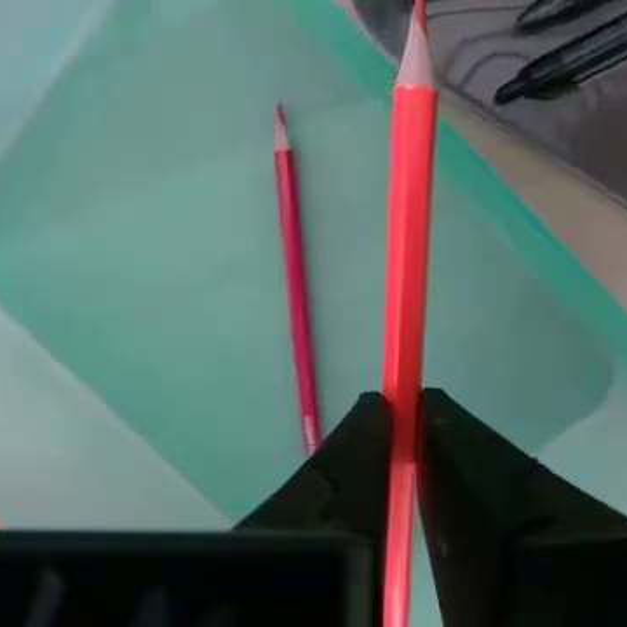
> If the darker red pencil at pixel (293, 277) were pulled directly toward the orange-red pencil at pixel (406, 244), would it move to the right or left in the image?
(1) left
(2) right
(2)
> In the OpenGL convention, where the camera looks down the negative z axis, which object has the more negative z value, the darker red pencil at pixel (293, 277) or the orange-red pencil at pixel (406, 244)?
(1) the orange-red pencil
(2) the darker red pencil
(2)
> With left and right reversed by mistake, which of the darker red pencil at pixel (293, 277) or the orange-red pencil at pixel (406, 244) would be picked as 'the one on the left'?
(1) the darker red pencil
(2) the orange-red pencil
(2)
